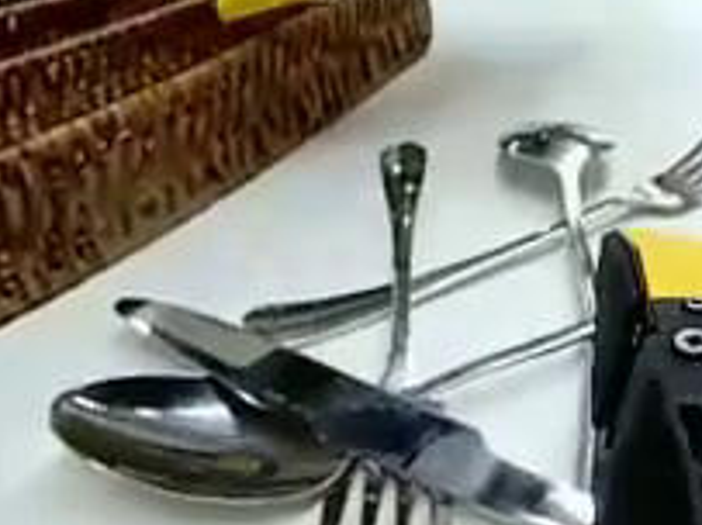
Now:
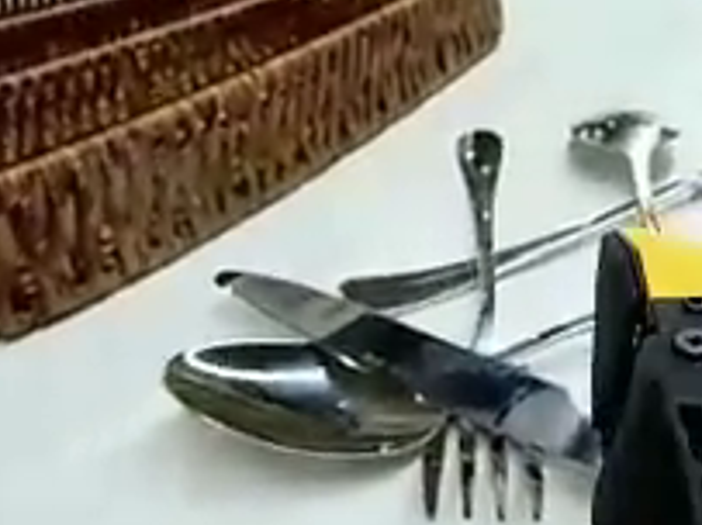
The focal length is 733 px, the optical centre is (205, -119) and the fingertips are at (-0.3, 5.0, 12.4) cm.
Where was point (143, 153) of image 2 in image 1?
[37, 174]
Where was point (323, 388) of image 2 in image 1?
[219, 427]
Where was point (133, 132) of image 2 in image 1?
[27, 152]
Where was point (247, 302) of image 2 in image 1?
[150, 330]
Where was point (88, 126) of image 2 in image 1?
out of view
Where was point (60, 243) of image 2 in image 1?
out of view
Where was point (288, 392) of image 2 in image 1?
[182, 431]
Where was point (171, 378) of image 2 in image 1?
[57, 416]
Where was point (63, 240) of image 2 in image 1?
out of view
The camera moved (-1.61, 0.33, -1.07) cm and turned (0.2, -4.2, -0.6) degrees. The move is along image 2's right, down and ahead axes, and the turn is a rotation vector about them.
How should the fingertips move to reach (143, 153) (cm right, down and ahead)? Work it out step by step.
In image 1: (37, 174)
Lens distortion: too large to triangulate
Depth by eye: about 21.1 cm
Right of the camera: about -1.9 cm
Down from the camera: about 8.3 cm
Offset = (right, down, depth) - fingertips = (-1.9, 8.3, 21.1) - (-0.3, 5.0, 12.4) = (-1.6, 3.3, 8.7) cm
Would the fingertips close on that exact spot? no
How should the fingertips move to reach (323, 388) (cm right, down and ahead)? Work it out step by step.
In image 1: (219, 427)
Lens distortion: too large to triangulate
Depth by eye: about 13.1 cm
Right of the camera: about 2.6 cm
Down from the camera: about 11.1 cm
Offset = (right, down, depth) - fingertips = (2.6, 11.1, 13.1) - (-0.3, 5.0, 12.4) = (2.9, 6.1, 0.7) cm
Would the fingertips close on that exact spot? no
